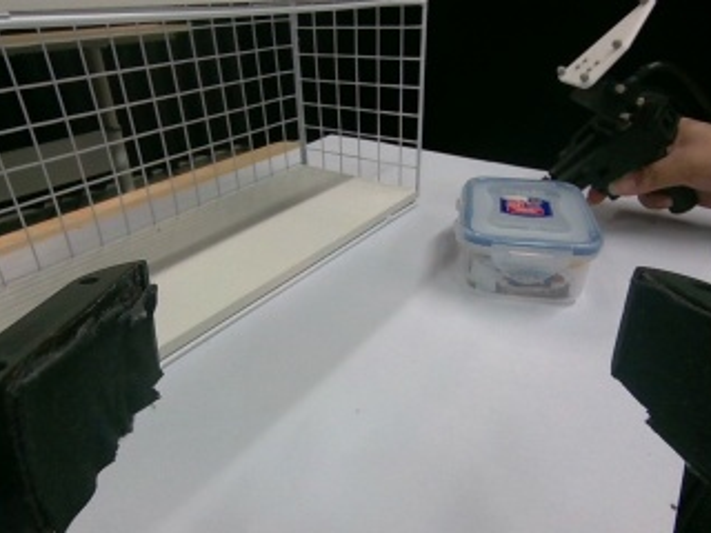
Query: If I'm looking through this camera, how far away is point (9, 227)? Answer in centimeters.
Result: ~45.8 cm
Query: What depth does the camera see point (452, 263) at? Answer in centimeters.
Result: ~39.5 cm
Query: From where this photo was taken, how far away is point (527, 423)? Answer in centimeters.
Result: ~24.8 cm
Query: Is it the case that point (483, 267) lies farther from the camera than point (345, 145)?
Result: no
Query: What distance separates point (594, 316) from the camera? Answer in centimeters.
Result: ~32.8 cm
